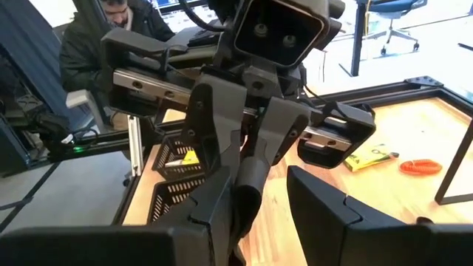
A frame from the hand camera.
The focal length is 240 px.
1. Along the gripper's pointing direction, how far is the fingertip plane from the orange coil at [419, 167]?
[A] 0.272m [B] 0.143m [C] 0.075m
A
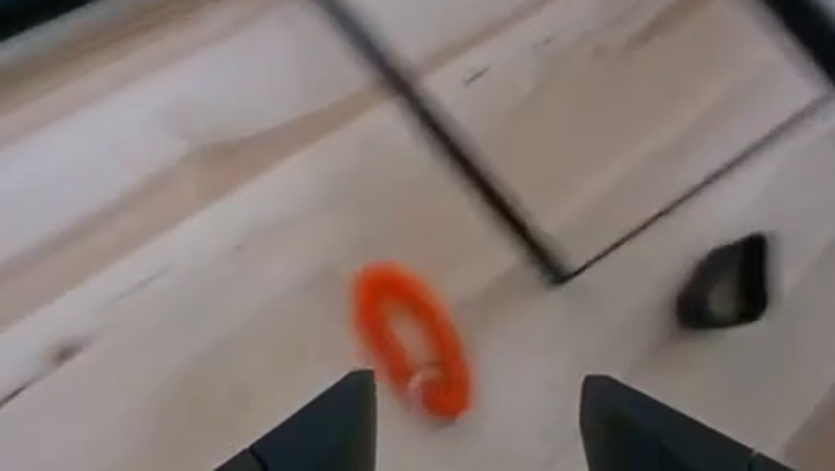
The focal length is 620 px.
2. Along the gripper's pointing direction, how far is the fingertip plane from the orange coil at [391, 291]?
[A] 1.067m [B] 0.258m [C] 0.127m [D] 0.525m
C
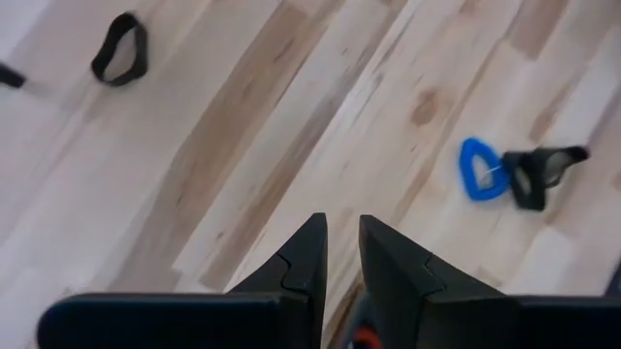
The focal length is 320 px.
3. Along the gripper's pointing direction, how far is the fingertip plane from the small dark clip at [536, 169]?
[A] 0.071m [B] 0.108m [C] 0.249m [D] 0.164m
D
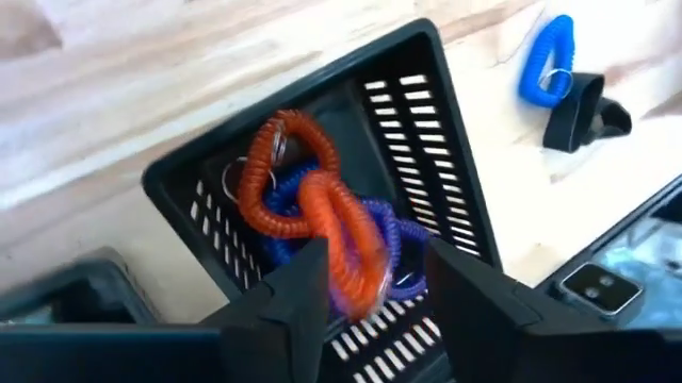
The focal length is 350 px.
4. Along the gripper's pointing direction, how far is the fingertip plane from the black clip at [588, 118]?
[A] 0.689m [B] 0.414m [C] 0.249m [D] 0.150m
D
